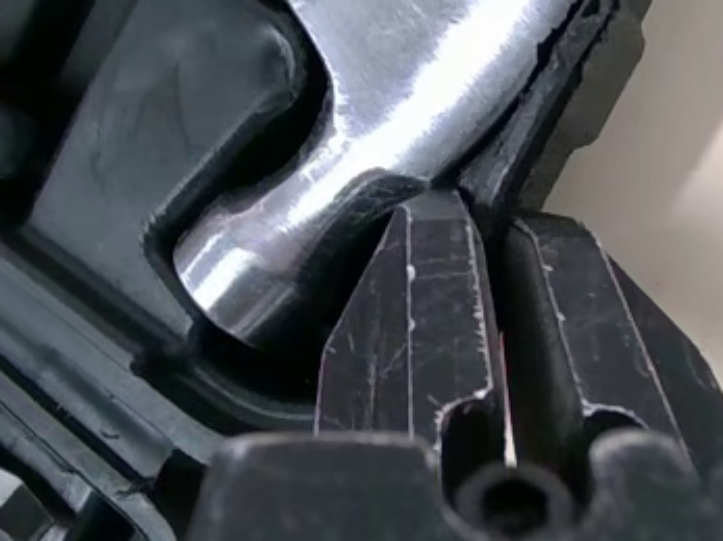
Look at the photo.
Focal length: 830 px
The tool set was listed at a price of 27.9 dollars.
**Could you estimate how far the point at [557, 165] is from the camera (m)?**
0.109 m

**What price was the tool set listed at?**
The tool set was listed at 27.9 dollars.

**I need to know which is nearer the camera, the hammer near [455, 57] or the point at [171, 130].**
the hammer near [455, 57]

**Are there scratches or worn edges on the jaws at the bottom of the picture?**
Yes, the jaws have scratches and worn edges.

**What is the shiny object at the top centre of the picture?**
A metal hammer head

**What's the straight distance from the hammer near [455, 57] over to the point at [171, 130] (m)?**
0.047 m

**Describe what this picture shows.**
A close-up of a dark two-jawed gripper reaching toward a shiny metal hammer head resting in a black molded case.

